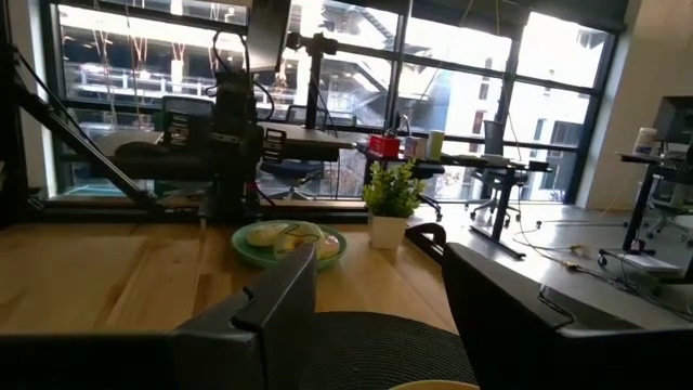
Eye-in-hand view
The forward offset of the dark woven placemat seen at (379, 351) from the gripper's fingertips along the gripper's axis is 20.7 cm.
In tool coordinates, the vertical delta from the gripper's pointing axis to the dark woven placemat is 24.2 cm down.
